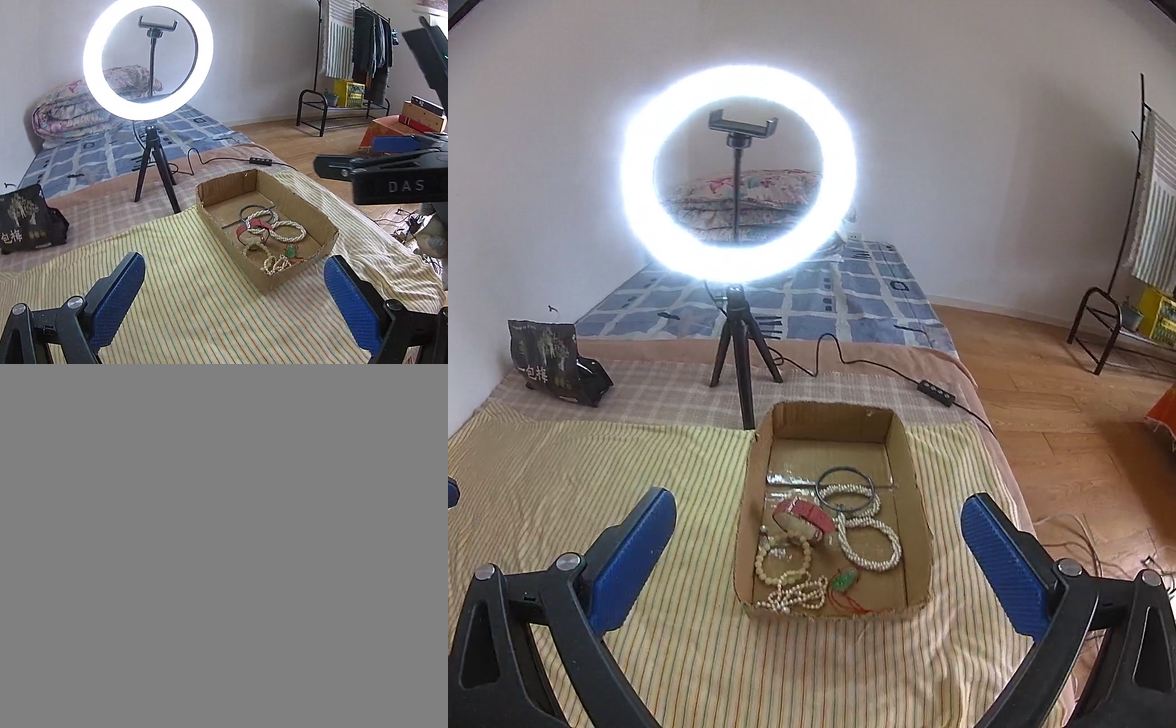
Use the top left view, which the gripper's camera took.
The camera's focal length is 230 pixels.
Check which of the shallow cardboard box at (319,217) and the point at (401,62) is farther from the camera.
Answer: point at (401,62)
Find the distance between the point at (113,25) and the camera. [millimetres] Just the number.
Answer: 273
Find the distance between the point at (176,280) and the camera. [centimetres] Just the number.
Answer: 34.8
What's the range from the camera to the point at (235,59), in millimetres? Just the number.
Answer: 1733
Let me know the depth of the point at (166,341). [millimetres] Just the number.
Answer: 254
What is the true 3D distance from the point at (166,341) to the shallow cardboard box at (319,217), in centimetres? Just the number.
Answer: 33.8
